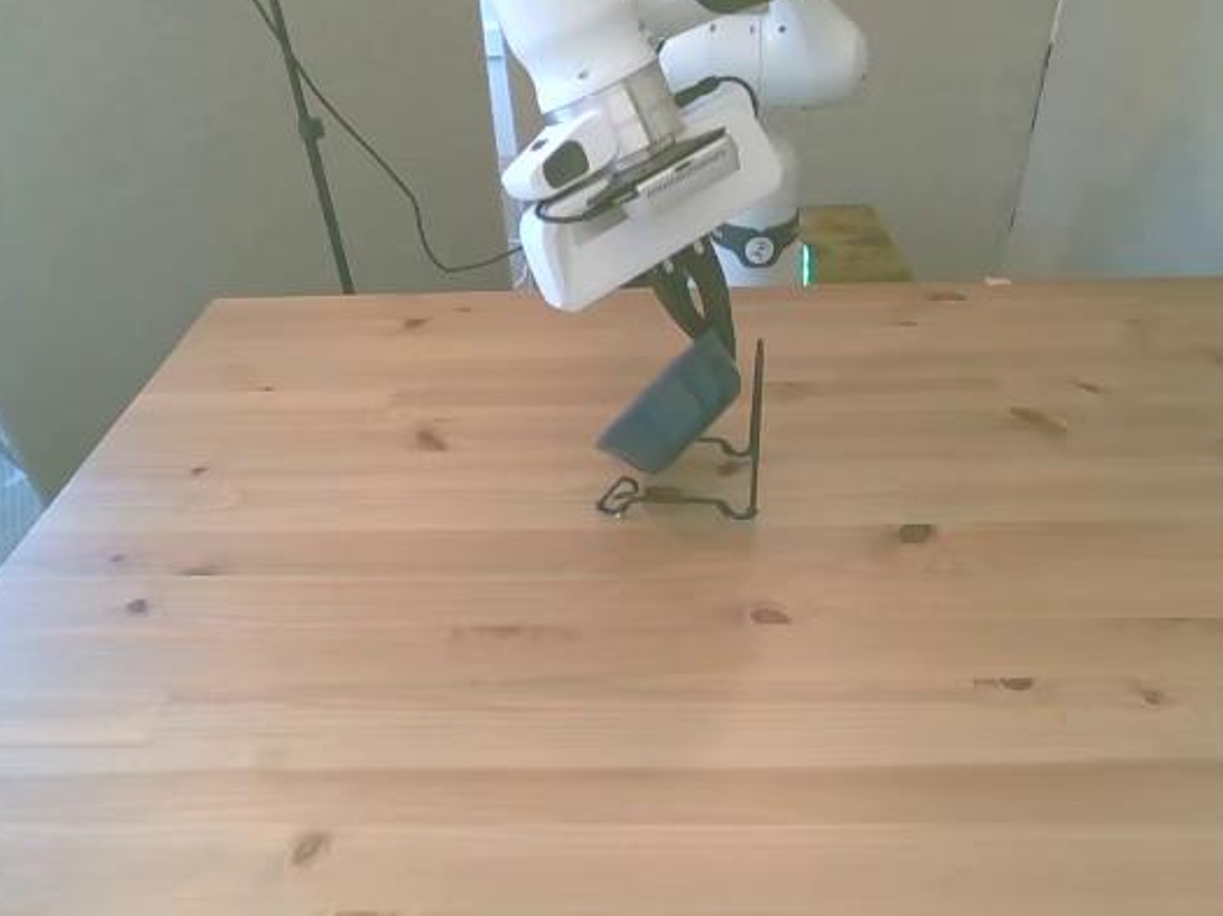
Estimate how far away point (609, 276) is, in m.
0.638
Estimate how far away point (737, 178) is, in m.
0.666
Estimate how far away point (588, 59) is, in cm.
58.6
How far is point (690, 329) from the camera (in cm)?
69.1
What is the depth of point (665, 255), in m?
0.663
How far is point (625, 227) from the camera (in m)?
0.637
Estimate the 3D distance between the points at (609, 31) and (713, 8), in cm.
7.7
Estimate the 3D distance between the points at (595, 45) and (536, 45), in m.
0.037
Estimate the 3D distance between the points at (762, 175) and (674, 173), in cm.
7.1
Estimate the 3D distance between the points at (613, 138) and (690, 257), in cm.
11.4
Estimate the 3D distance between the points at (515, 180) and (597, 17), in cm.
11.7
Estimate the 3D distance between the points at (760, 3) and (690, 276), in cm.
19.2
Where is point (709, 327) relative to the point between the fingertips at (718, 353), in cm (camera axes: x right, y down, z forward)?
-0.9, -1.9, -2.0
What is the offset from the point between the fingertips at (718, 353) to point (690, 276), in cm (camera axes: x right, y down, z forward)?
-2.4, -5.6, -3.0
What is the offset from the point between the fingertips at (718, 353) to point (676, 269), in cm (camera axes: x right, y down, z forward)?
-3.5, -6.1, -3.9
